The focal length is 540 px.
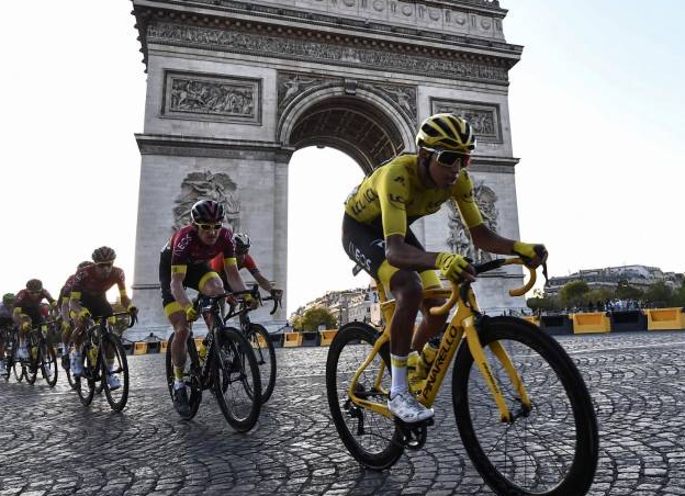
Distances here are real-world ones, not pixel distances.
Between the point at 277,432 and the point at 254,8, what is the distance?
21700mm

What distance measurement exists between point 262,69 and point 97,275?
17210mm

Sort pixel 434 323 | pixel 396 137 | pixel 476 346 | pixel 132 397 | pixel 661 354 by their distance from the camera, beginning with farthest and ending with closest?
pixel 396 137 > pixel 661 354 > pixel 132 397 > pixel 434 323 > pixel 476 346

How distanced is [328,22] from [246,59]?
13.2 feet

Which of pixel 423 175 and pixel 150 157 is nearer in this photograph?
pixel 423 175

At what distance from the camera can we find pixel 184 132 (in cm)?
2058

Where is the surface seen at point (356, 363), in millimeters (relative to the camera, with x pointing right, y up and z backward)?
(79, -663, -3134)

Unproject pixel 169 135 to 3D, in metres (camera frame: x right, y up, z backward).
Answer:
(-6.49, 4.23, -20.21)

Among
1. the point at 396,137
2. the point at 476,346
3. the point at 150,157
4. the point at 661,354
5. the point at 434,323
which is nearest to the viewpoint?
the point at 476,346

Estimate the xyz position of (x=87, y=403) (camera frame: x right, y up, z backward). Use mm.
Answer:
(-2747, -1667, -5896)

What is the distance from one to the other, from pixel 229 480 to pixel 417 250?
5.00 ft

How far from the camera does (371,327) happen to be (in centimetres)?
307

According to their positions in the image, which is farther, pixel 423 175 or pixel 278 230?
pixel 278 230

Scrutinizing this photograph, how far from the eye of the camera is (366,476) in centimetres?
276

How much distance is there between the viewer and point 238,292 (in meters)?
4.22

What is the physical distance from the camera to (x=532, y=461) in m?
2.08

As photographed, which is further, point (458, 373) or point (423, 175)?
point (423, 175)

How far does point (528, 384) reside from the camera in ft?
6.96

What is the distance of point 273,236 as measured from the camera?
21.4m

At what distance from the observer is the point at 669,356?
24.2 feet

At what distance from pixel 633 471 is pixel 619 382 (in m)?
2.97

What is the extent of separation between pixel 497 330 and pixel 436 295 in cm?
59

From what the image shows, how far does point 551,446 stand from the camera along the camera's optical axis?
2.01 metres
